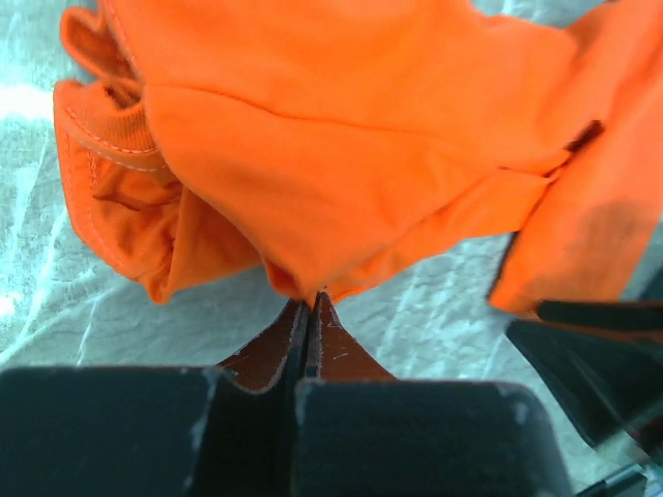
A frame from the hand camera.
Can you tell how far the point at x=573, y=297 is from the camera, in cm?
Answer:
The point at x=573, y=297 sits about 30.1cm away.
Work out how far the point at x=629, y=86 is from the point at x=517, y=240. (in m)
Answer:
~0.117m
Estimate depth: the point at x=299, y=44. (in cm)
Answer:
Depth: 15.2cm.
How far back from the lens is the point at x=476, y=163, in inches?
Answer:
Looks like 7.5in.
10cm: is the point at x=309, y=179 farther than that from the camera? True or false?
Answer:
true
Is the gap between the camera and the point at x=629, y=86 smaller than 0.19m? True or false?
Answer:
false
